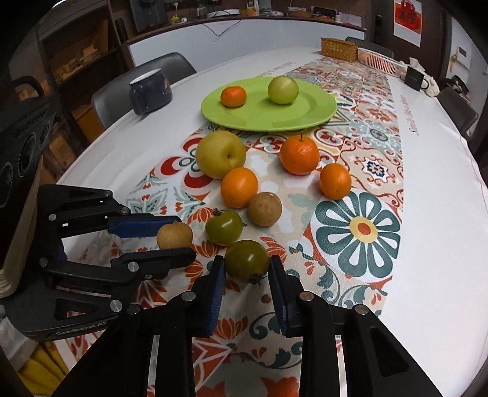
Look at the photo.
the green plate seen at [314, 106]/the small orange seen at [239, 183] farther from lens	The green plate
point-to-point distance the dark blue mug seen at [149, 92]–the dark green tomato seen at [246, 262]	39.4 centimetres
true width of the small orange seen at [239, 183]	3.2 centimetres
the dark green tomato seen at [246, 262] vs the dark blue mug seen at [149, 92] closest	The dark green tomato
